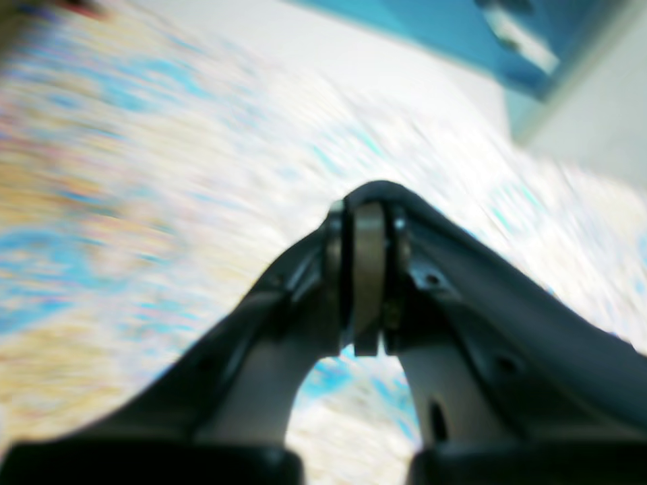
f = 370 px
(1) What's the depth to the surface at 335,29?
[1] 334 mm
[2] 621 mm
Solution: [2] 621 mm
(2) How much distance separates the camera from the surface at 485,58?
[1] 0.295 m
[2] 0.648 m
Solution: [2] 0.648 m
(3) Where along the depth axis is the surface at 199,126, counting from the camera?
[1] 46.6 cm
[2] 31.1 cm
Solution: [1] 46.6 cm
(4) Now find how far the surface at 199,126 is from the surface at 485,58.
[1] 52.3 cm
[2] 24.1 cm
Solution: [1] 52.3 cm
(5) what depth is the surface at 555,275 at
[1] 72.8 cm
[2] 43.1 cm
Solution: [2] 43.1 cm
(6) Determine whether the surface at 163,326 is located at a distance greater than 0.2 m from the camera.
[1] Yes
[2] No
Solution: [1] Yes
